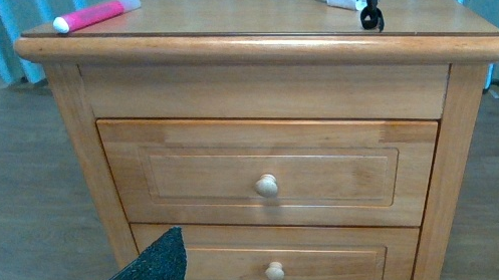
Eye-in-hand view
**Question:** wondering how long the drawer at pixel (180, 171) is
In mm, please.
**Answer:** 365

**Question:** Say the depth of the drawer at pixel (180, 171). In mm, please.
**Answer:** 461

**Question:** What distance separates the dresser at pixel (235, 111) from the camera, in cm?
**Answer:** 42.2

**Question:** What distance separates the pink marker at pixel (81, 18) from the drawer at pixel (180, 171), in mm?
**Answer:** 187

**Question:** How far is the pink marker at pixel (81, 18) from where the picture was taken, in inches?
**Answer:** 15.8

